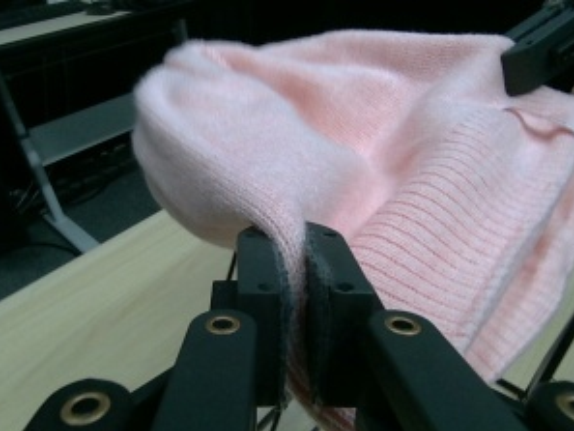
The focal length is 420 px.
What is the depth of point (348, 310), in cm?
7.8
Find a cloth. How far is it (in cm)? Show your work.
Position in the image: (356, 130)
Edge pixels: (298, 39), (519, 351)
Size in pixels = sqrt((519 - 298)^2 + (351 - 39)^2) = 382 px
Actual size ≈ 17.0 cm
Depth = focal length * actual size / size in pixels = 420 * 17.0 / 382 = 18.7 cm
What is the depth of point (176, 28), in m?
1.66
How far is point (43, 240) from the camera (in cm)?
163.1
